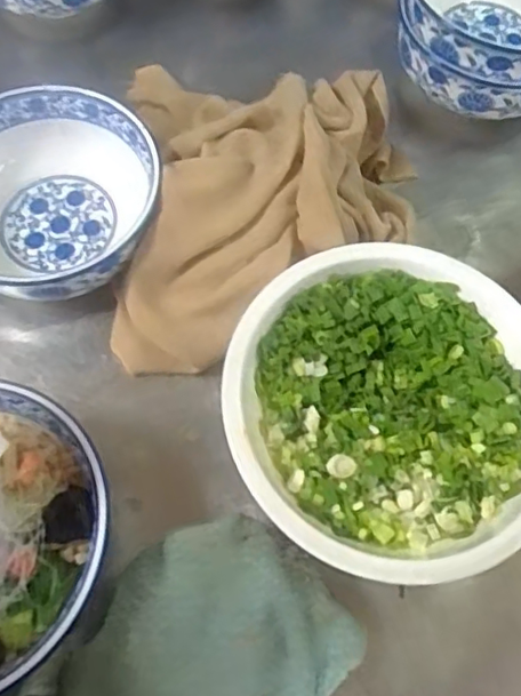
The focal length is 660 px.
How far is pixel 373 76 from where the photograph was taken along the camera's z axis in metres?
0.552

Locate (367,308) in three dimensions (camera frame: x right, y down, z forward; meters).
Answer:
(0.076, -0.032, 0.473)

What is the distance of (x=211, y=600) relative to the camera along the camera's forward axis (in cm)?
39.9

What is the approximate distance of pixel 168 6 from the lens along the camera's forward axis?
65.7 centimetres

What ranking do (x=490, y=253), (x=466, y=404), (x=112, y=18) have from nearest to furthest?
(x=466, y=404) → (x=490, y=253) → (x=112, y=18)

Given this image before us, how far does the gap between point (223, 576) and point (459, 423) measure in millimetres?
185

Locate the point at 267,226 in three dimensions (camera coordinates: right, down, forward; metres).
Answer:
(0.005, -0.091, 0.478)

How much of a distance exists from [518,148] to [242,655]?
1.560 feet

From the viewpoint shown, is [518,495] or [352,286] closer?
[518,495]

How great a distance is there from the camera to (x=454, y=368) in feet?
1.520

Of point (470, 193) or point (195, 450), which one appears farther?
point (470, 193)

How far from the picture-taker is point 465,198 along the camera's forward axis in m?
0.573

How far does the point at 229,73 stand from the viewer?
0.656m

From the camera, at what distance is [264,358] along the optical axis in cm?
45.6

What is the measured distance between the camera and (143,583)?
41.0 cm

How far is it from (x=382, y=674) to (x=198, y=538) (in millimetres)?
140

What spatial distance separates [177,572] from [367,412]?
16.2cm

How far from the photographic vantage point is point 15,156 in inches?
20.48

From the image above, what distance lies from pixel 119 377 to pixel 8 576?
158 millimetres

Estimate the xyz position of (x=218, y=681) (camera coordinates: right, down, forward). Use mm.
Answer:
(-23, 180, 389)

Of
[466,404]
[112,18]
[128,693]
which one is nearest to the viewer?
[128,693]

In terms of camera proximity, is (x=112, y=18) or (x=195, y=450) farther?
(x=112, y=18)

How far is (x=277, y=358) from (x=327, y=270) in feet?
0.239
